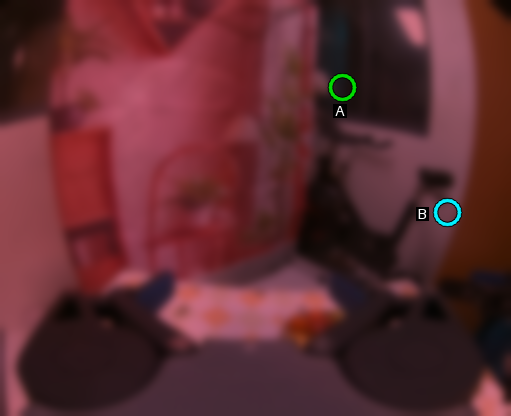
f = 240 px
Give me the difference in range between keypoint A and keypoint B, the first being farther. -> Roughly 52 cm.
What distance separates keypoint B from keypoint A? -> About 123 cm, straight-line.
